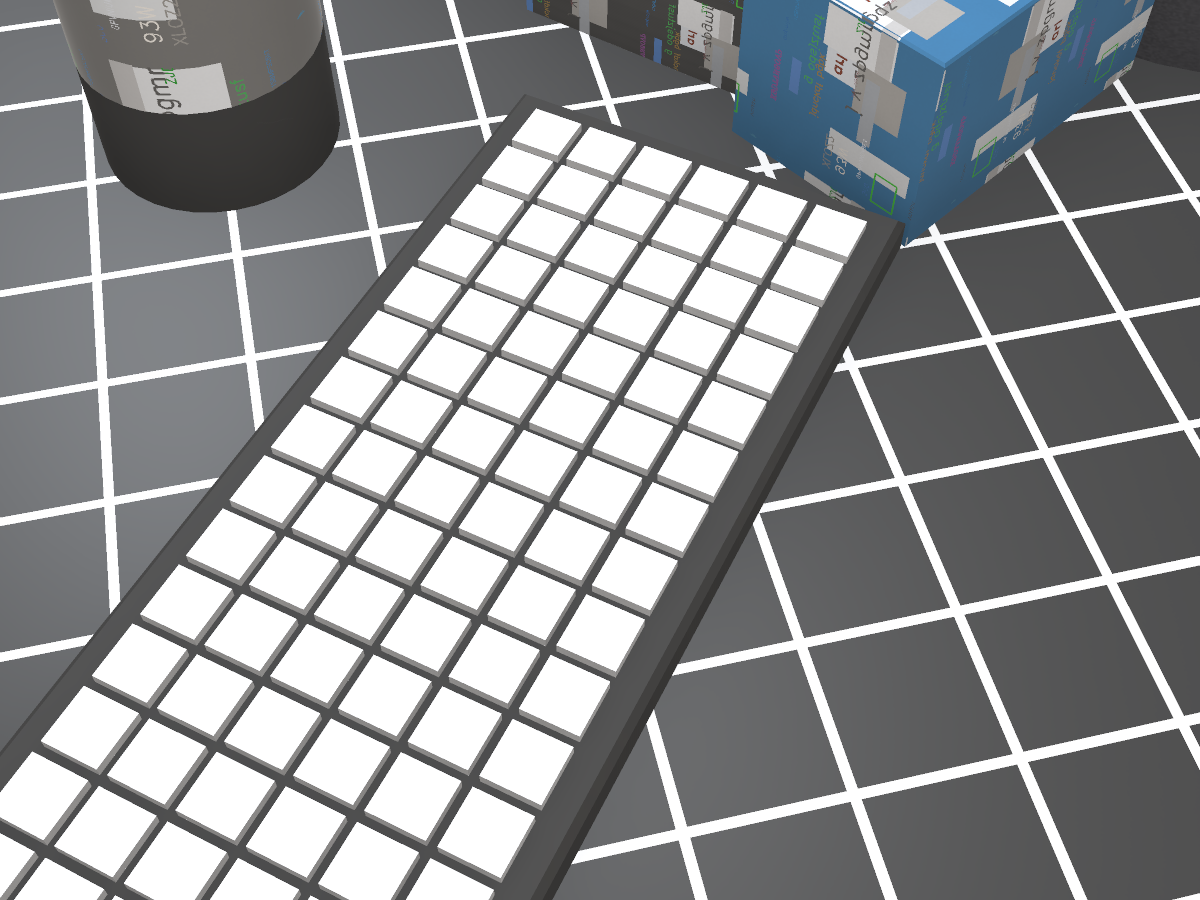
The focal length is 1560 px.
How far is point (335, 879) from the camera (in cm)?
34.0
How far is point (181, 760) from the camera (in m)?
0.357
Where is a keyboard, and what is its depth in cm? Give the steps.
Location: (454, 543)
Edges: (242, 449), (670, 677)
Apparent size = √((670 − 242)² + (677 − 449)²) = 485 px
Actual size ≈ 13.0 cm
Distance = focal length × actual size / apparent size = 1560 × 13.0 / 485 = 41.8 cm
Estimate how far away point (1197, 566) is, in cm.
40.9
